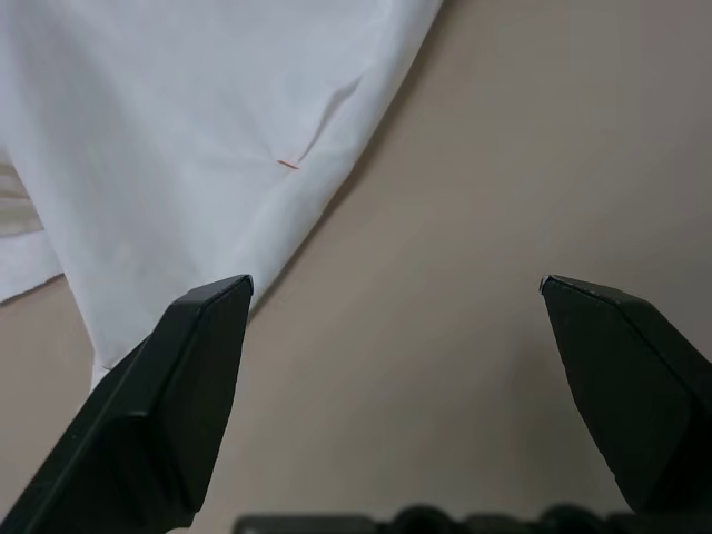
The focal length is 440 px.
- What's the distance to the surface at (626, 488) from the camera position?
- 7.2 cm or so.
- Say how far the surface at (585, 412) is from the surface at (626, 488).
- ~1.6 cm
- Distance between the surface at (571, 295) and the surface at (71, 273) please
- approx 21.9 cm
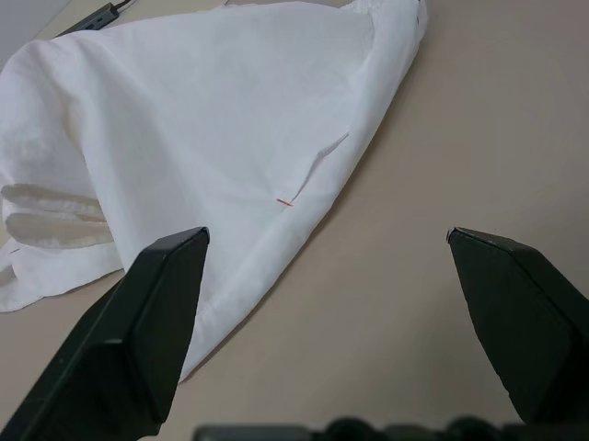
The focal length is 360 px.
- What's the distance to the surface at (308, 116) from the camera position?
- 24.4 cm or so.
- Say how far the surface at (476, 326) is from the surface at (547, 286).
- ~2.7 cm
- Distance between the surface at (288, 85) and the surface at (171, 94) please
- approx 9.1 cm
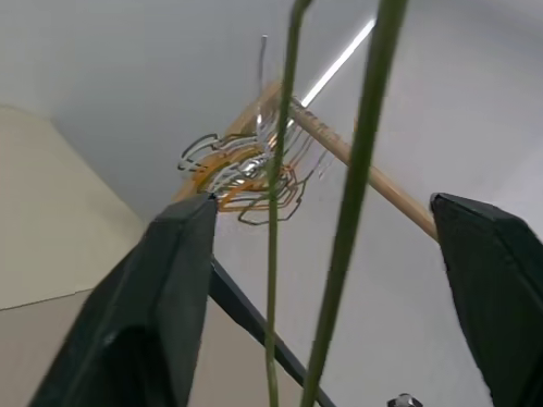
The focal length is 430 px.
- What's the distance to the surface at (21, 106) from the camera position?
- 72.3 cm or so.
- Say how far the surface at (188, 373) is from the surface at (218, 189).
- ~57.3 cm
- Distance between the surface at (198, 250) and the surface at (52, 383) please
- approx 3.3 cm
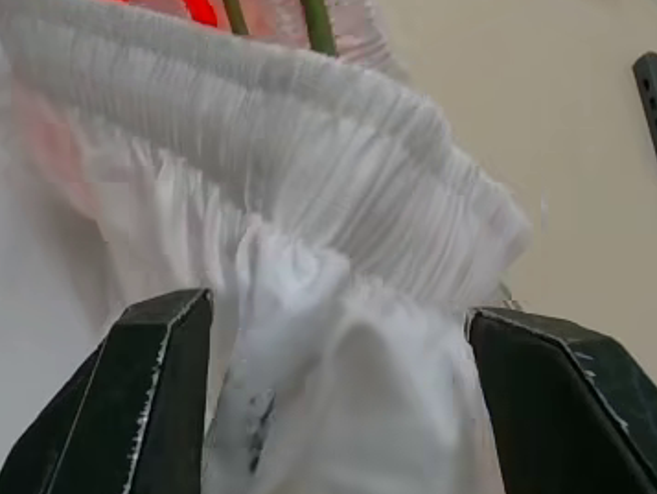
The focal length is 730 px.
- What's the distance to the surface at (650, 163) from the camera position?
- 47.1 cm or so.
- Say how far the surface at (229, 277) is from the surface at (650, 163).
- ~42.8 cm
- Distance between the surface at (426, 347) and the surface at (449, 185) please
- approx 2.6 cm
